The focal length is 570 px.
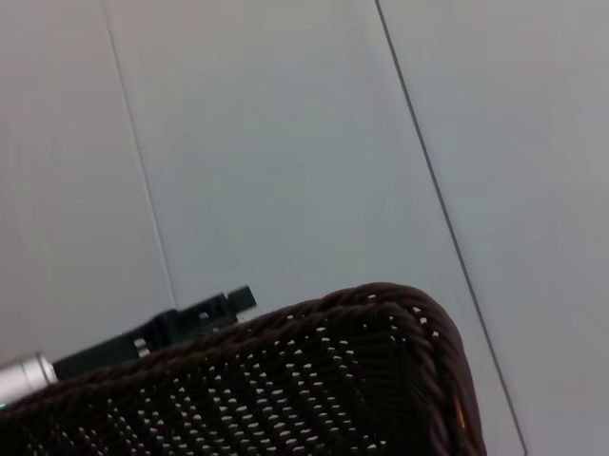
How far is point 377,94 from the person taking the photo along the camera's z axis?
0.526 meters

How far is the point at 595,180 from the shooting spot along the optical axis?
0.446 metres

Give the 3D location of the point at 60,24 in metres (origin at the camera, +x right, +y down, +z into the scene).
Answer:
(-0.339, -0.278, 0.786)

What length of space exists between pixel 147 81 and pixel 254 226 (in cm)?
23.7

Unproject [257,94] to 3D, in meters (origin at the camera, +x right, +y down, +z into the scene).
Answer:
(-0.056, -0.141, 0.604)

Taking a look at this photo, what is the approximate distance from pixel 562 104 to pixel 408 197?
14.2 centimetres

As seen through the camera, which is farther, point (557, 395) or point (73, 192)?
point (73, 192)

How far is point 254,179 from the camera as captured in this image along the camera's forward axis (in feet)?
1.997

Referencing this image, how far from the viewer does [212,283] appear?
648mm

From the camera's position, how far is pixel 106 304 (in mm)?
739

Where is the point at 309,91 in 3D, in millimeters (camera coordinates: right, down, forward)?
(-1, -136, 567)

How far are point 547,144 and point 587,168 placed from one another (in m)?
0.035

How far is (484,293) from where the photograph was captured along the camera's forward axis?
0.486 meters

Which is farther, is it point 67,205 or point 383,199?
point 67,205

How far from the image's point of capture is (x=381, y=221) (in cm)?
53.0

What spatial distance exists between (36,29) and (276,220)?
496 millimetres

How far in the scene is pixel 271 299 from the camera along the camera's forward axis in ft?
1.984

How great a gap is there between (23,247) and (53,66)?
26.2cm

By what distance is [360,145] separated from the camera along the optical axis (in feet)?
1.766

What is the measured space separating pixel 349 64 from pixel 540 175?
0.654 feet

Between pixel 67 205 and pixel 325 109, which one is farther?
pixel 67 205
